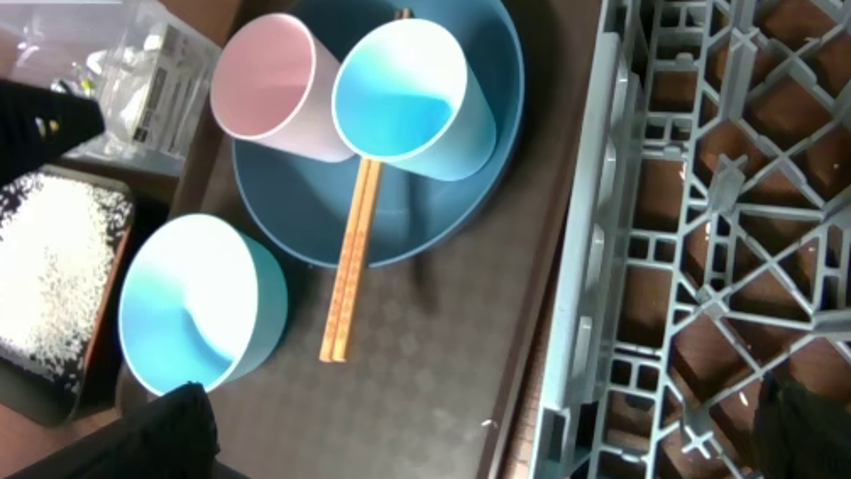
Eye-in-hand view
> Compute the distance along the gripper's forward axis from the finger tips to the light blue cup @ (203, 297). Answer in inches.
That'd be 10.9 in.
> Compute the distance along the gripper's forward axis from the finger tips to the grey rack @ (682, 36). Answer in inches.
That'd be 10.0 in.
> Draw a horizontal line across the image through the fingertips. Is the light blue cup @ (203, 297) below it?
No.
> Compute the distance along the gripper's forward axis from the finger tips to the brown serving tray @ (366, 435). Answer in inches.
That'd be 7.4 in.
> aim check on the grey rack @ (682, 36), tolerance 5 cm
No.
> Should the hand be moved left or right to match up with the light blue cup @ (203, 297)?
left
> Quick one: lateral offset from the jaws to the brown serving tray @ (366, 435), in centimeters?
6.8 cm to the left, approximately.
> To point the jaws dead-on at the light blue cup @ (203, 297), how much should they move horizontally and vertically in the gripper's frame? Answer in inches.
The gripper should go 8.0 in to the left and 5.7 in down.
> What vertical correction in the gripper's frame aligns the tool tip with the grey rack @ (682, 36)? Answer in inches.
For the arm to point straight at the grey rack @ (682, 36), its up/down shift in the gripper's frame is 1.6 in up.
